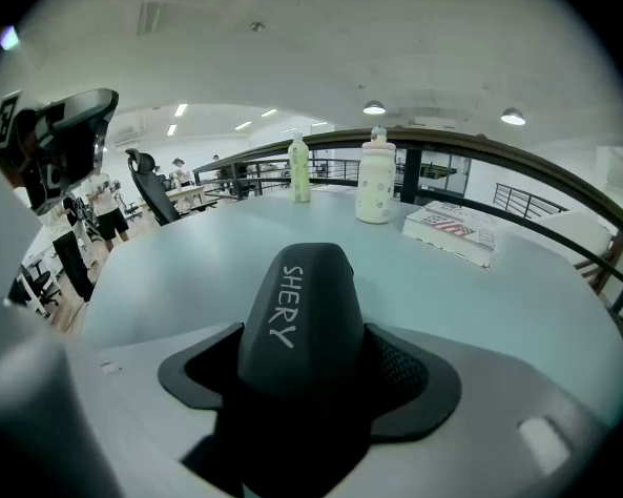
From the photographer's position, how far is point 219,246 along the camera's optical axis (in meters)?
0.27

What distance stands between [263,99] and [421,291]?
4.12m

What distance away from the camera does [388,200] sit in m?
0.30

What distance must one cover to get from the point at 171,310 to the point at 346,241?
26.9 centimetres

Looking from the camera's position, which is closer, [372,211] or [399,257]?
[399,257]

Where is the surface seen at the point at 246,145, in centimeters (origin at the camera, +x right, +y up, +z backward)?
(-292.8, 472.6, -609.3)

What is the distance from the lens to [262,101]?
252.9 cm

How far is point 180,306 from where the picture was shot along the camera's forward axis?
0.14 m

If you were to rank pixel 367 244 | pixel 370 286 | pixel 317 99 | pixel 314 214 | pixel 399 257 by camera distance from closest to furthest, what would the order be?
1. pixel 370 286
2. pixel 399 257
3. pixel 367 244
4. pixel 314 214
5. pixel 317 99

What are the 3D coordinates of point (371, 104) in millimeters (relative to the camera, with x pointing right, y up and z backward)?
(1409, 3266, -2743)

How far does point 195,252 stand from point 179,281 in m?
0.08

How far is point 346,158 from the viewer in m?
5.63

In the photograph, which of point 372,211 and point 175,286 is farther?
point 372,211

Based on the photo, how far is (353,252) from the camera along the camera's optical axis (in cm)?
23.6

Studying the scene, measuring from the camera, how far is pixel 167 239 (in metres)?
0.32

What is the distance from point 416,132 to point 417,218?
0.43 meters

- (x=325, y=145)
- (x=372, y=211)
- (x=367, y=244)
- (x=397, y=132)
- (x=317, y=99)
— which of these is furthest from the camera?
(x=317, y=99)

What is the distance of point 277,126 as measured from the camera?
5.23 metres

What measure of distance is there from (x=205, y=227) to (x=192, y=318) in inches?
12.07

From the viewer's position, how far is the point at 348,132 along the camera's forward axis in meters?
0.57

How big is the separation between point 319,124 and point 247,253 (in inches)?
248.97

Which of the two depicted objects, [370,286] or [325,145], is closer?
[370,286]

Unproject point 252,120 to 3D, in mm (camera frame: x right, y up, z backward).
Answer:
(-2383, 5348, -5209)
